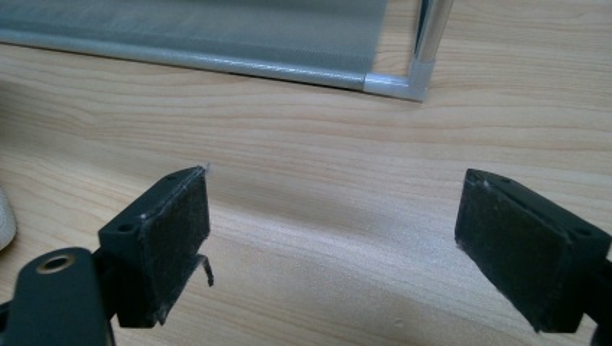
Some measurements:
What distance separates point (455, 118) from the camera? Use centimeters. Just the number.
17.6
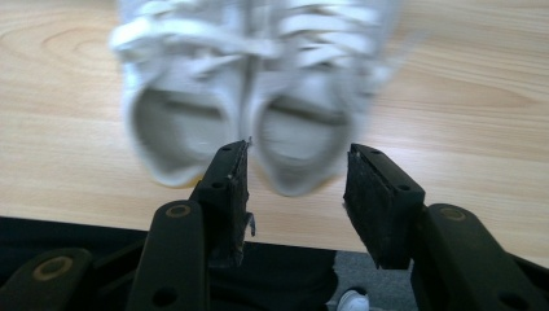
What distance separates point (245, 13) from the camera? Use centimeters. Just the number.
15.4
